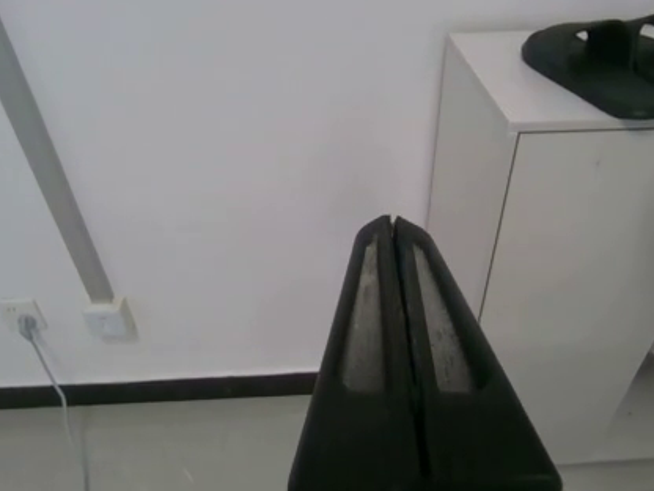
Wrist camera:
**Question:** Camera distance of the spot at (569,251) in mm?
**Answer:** about 470 mm

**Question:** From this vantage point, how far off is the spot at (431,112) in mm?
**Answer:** about 649 mm

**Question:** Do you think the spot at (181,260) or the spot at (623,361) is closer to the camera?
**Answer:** the spot at (623,361)

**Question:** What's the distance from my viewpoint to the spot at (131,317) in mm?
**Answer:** about 845 mm

